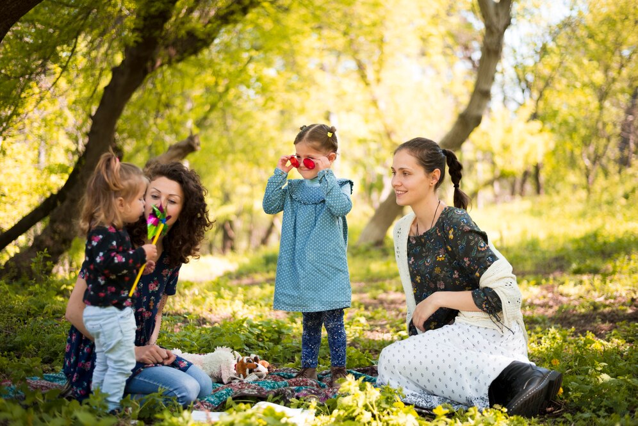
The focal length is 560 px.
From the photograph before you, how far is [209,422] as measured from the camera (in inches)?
103

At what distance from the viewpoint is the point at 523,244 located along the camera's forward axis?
10625mm

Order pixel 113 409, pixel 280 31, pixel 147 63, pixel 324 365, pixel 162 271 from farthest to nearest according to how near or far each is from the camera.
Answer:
pixel 280 31
pixel 147 63
pixel 324 365
pixel 162 271
pixel 113 409

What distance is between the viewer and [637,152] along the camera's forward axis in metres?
18.2

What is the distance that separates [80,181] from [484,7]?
6361mm

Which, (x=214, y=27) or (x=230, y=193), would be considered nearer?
(x=214, y=27)

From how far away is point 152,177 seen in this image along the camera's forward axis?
11.1 feet

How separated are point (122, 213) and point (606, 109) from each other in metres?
19.2

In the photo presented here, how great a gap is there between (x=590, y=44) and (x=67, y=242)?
45.4 feet

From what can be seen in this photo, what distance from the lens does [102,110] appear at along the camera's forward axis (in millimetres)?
6742

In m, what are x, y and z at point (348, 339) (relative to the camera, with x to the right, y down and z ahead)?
(0.26, 1.12, 5.00)

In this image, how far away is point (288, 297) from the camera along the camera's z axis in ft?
12.2

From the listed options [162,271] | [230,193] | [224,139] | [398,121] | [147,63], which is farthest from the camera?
[230,193]

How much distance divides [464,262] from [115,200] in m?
2.04

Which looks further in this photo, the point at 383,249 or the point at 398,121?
the point at 398,121

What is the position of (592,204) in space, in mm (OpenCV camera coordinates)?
(6991, -229, 14383)

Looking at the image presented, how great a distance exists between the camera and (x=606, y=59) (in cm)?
1395

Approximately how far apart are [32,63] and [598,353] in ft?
17.2

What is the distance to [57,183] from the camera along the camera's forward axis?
22.4ft

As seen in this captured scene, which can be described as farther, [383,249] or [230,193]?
[230,193]

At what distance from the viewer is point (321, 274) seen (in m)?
3.68

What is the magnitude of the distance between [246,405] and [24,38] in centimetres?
431

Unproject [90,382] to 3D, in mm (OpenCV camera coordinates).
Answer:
(-1177, 872, 2904)
